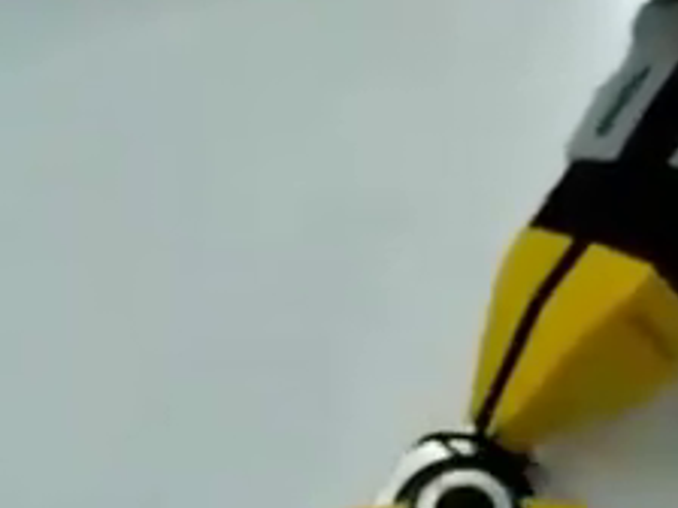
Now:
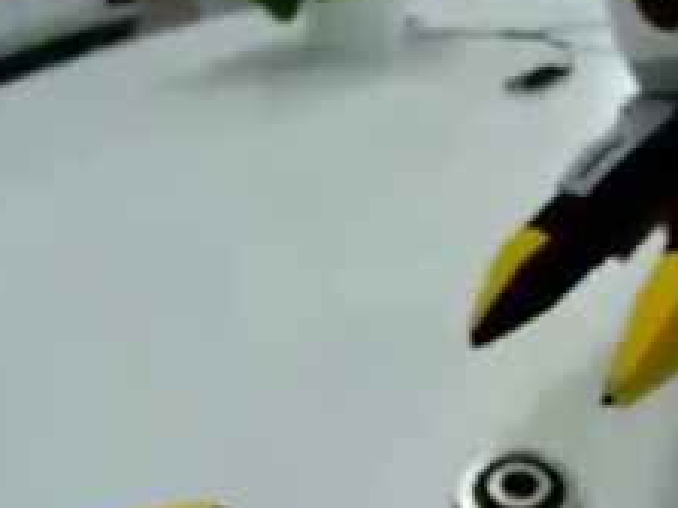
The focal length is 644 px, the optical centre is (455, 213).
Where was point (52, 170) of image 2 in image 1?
out of view
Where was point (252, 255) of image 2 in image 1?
[167, 146]
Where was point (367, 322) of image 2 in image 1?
[297, 226]
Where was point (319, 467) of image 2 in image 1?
[216, 453]
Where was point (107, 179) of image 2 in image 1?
[27, 76]
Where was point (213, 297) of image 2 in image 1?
[113, 207]
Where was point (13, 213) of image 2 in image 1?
out of view
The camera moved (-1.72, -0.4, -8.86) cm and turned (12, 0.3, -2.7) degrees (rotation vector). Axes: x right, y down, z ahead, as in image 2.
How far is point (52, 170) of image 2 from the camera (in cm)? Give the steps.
Same point in image 1: out of view, so can't triangulate
Depth by eye ≈ 51.8 cm
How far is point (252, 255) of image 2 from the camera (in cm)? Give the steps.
Same point in image 1: (167, 146)
Lens distortion: too large to triangulate
Depth by eye ≈ 37.7 cm
